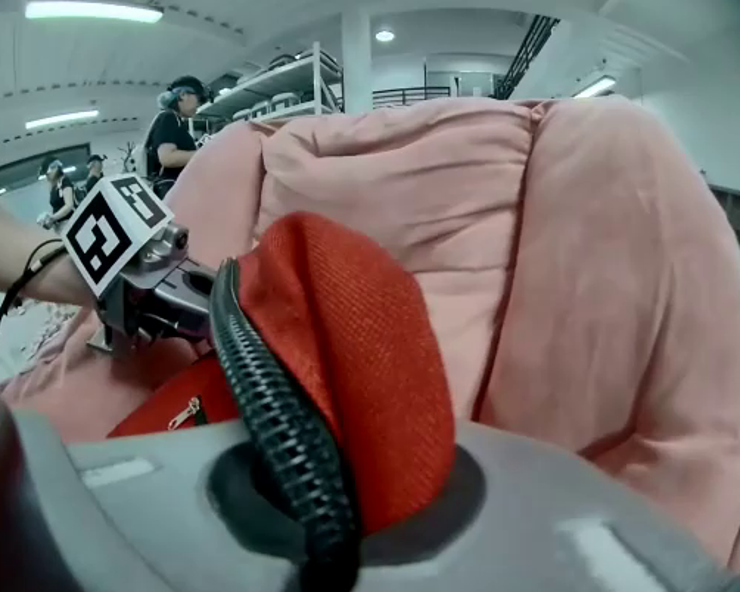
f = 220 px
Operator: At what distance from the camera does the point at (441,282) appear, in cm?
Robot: approximately 21 cm
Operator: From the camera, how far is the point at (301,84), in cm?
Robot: approximately 188 cm
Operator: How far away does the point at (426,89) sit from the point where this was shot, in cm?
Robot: approximately 639 cm
